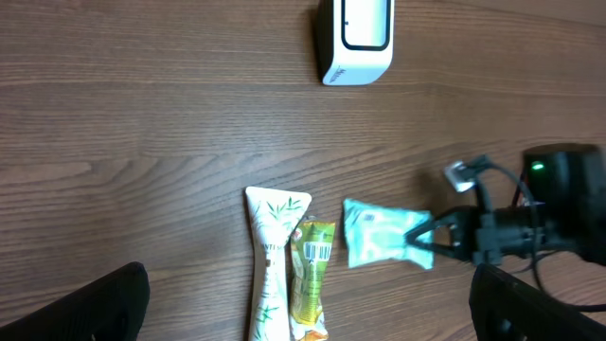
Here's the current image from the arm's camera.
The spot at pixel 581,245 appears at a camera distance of 13.2 inches.
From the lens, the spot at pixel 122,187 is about 13.2 inches away.
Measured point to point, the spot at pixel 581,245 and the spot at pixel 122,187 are 20.0 inches apart.
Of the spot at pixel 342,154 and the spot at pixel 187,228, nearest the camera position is the spot at pixel 187,228.
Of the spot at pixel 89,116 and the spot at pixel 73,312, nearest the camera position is the spot at pixel 73,312.
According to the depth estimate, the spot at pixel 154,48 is 14.4 inches from the camera.
